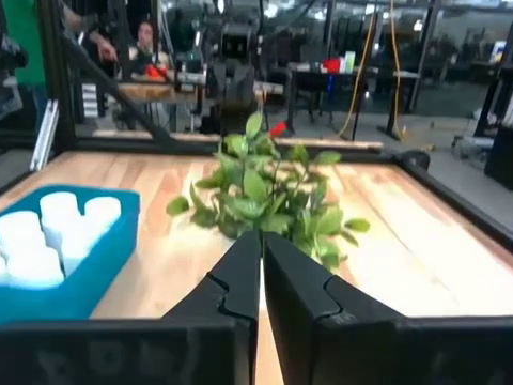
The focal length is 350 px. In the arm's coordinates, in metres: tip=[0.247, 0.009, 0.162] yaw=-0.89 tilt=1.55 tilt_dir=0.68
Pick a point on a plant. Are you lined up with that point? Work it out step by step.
Plant: pixel (266, 186)
Where the gripper would land, going straight down: below the image
Offset right in the image ~ 0.016 m
Offset up in the image ~ 0.184 m
Image right, in the arm's axes = (cos(yaw), sin(yaw)) = (cos(-0.89), sin(-0.89)) = (0.629, -0.777)
Image up, in the arm's axes = (-sin(yaw), cos(yaw)) = (0.777, 0.629)
Move = offset right * image right + offset up * image up = 0.016 * (0.629, -0.777) + 0.184 * (0.777, 0.629) = (0.153, 0.103) m
New position = tip + move = (0.247, 0.009) + (0.153, 0.103) = (0.400, 0.112) m
Length of the move = sqrt(0.153**2 + 0.103**2) = 0.184 m
Lined up (within 0.02 m)? 0.184 >= 0.02, so no
